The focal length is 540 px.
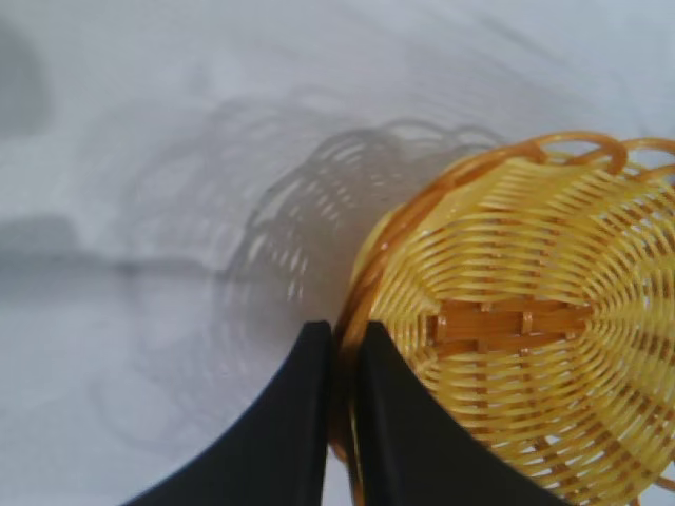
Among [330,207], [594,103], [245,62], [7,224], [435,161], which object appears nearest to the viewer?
[7,224]

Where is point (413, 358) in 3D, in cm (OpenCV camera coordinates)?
(2.1, 3.5, 16.1)

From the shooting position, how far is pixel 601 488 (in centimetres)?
17.1

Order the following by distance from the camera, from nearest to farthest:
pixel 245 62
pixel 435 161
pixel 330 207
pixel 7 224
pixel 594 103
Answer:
pixel 7 224, pixel 245 62, pixel 330 207, pixel 435 161, pixel 594 103

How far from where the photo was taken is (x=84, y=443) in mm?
139

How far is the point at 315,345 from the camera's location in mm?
106

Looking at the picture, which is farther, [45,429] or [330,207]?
[330,207]

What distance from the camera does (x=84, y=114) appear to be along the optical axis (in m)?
0.132

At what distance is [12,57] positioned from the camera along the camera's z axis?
4.80 inches

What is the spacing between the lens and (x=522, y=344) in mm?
177

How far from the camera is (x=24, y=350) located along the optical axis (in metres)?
0.129

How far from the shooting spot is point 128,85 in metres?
0.137

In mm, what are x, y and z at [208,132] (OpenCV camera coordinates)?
(-37, -29, 150)

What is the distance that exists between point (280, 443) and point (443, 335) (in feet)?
0.329

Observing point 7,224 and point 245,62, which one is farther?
point 245,62

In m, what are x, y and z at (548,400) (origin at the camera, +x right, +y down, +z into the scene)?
(0.066, 0.052, 0.177)

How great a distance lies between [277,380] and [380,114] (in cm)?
11.3

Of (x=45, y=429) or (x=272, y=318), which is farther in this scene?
(x=272, y=318)

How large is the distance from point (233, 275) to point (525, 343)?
96 mm

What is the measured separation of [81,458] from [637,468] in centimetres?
16.4

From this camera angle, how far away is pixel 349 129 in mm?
177

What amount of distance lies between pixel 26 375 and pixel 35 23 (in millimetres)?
81

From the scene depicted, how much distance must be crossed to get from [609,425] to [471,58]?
13.8 centimetres
